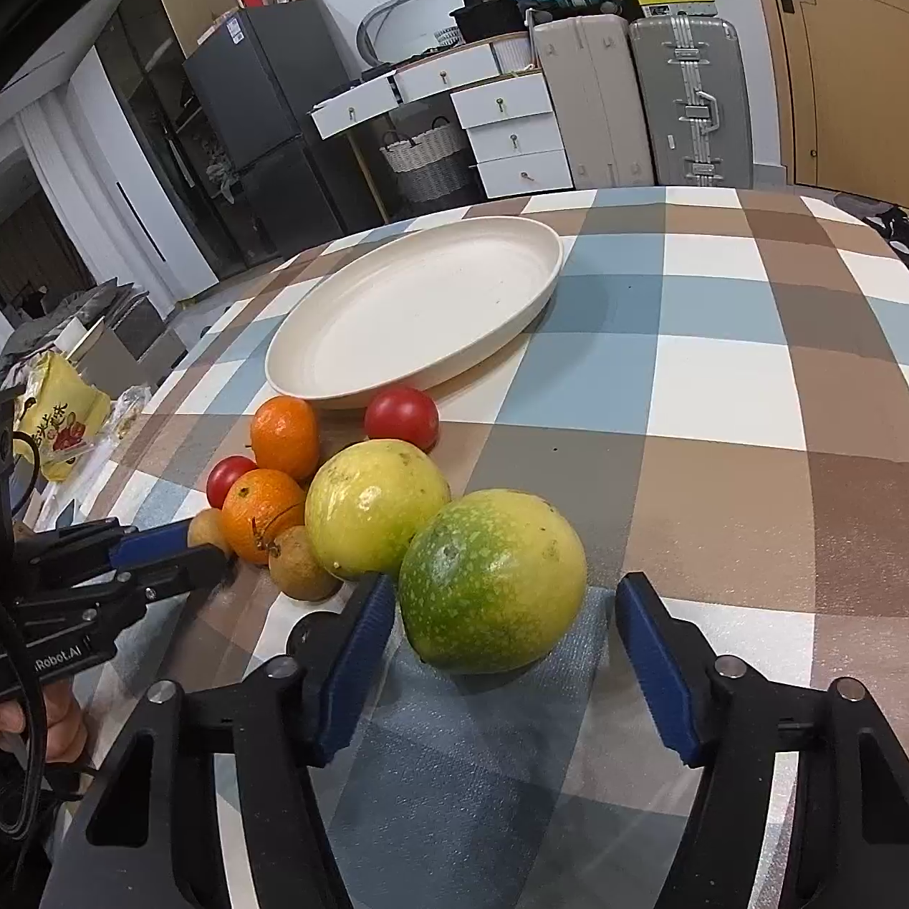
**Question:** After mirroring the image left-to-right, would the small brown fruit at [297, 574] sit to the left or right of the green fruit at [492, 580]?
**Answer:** Right.

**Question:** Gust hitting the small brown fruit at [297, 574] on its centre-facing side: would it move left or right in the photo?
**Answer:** Left.

